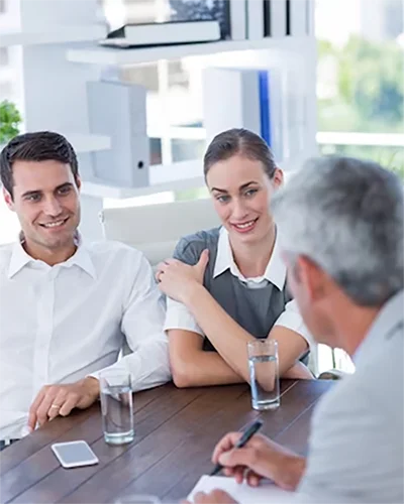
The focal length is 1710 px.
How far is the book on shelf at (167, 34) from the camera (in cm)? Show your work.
Edge pixels: (100, 41), (220, 33)
True size parallel to the image plane ≈ 38.5 cm
Size in pixels = √((220 - 100)² + (41 - 33)²) = 120 px
Depth = focal length × true size / size in pixels = 1710 × 38.5 / 120 = 548.6 cm
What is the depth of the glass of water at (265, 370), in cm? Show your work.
Edge pixels: (262, 339), (265, 410)
True size parallel to the image plane ≈ 15.1 cm
Size in pixels = √((265 - 262)² + (410 - 339)²) = 71 px
Depth = focal length × true size / size in pixels = 1710 × 15.1 / 71 = 363.7 cm
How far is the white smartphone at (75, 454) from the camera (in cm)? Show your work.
Edge pixels: (51, 445), (98, 462)
True size parallel to the image plane ≈ 9.6 cm
Size in pixels = √((98 - 51)² + (462 - 445)²) = 50 px
Depth = focal length × true size / size in pixels = 1710 × 9.6 / 50 = 328.3 cm
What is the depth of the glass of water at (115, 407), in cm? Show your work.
Edge pixels: (115, 370), (119, 445)
True size parallel to the image plane ≈ 14.9 cm
Size in pixels = √((119 - 115)² + (445 - 370)²) = 75 px
Depth = focal length × true size / size in pixels = 1710 × 14.9 / 75 = 339.7 cm
